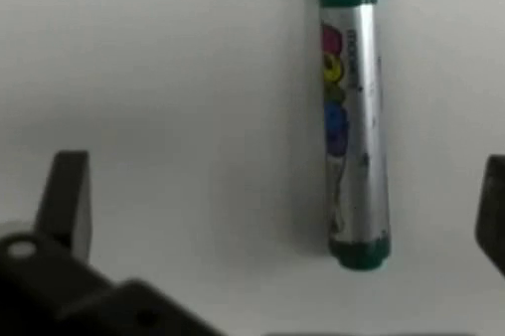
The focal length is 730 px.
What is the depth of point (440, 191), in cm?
23.9
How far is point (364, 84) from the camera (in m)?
0.220
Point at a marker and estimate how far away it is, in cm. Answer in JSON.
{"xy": [354, 109], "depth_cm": 22.1}
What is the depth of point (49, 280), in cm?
10.8
